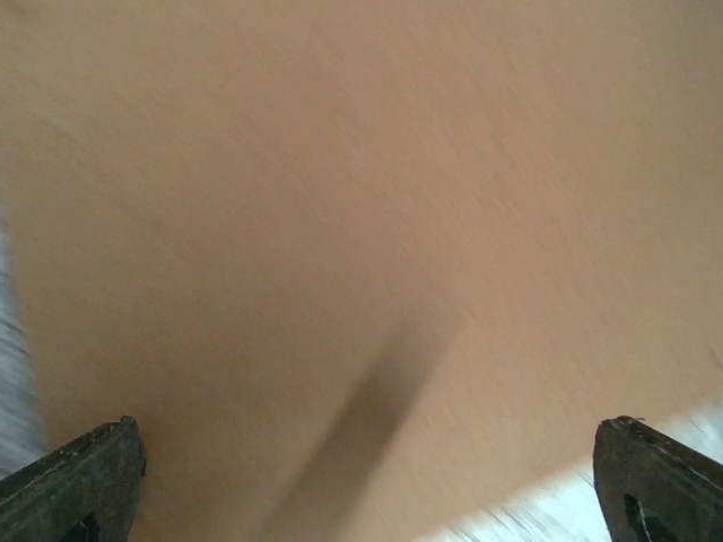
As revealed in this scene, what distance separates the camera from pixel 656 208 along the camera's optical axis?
0.170 m

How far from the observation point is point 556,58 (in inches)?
6.41

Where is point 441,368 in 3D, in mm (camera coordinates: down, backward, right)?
(26, -130, 21)

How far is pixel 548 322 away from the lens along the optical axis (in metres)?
0.146

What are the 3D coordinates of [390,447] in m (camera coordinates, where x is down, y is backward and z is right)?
(0.044, -0.122, 0.007)

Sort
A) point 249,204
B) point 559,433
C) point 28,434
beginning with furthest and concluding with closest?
point 559,433, point 249,204, point 28,434

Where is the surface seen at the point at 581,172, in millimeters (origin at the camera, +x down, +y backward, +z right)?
(-32, -159, 72)

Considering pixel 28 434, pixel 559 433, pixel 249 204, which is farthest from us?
pixel 559 433

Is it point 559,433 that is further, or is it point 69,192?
point 559,433

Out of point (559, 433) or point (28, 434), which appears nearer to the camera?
point (28, 434)

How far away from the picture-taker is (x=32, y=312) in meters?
0.098

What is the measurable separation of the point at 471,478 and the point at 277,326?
0.066m

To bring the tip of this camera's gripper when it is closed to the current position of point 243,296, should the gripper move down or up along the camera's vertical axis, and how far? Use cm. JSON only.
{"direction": "up", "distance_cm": 2.8}

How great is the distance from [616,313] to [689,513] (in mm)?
98

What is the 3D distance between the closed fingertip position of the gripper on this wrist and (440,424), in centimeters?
3.9

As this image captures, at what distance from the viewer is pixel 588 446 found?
0.145 meters

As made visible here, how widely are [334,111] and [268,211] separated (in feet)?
0.110

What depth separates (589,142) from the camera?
0.533 ft

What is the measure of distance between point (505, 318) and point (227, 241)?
0.080 metres

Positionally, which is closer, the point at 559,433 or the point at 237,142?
the point at 237,142

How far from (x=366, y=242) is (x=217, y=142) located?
0.044m

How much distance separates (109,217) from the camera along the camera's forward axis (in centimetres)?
10.6

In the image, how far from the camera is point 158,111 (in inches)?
4.46

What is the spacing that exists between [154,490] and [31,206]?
0.214 feet

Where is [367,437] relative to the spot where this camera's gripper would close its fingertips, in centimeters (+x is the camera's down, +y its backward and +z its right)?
(0.7, -2.5, 0.1)

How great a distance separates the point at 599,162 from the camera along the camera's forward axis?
0.163 m

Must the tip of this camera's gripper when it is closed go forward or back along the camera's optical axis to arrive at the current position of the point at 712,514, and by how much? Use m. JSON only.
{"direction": "back", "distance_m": 0.032}
